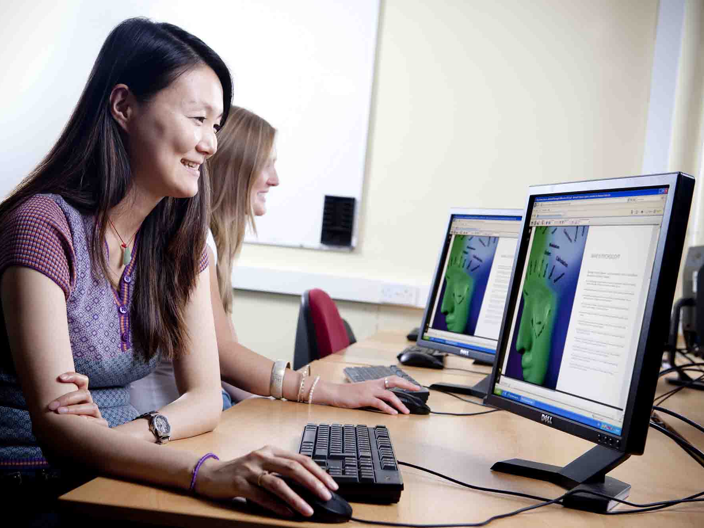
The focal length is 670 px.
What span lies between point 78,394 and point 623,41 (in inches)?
137

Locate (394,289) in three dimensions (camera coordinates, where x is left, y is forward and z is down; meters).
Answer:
(-0.24, 3.71, 0.14)

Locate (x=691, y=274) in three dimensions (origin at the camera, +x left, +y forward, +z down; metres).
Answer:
(-1.31, 2.58, 0.04)

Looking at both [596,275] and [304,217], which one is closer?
[596,275]

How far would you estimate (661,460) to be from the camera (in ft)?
4.13

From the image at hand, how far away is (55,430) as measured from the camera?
3.36ft

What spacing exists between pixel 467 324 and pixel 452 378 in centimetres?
17

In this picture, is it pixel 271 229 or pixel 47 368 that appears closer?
pixel 47 368

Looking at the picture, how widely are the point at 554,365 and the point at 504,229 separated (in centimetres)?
101

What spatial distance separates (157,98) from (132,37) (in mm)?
137

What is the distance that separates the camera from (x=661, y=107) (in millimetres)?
3580

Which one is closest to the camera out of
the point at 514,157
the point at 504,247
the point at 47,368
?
the point at 47,368

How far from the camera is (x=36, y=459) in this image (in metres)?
1.17

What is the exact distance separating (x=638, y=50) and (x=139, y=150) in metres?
3.17

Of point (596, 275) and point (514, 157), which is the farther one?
point (514, 157)

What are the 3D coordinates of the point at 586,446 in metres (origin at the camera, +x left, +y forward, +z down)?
(-0.46, 1.31, 0.36)

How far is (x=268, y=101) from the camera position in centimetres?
385

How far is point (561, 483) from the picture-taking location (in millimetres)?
1042

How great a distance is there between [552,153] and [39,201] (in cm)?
302

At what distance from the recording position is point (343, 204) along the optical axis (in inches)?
148

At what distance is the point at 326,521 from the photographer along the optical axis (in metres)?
0.82

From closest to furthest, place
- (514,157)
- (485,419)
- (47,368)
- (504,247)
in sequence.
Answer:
(47,368), (485,419), (504,247), (514,157)

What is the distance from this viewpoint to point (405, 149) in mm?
3764
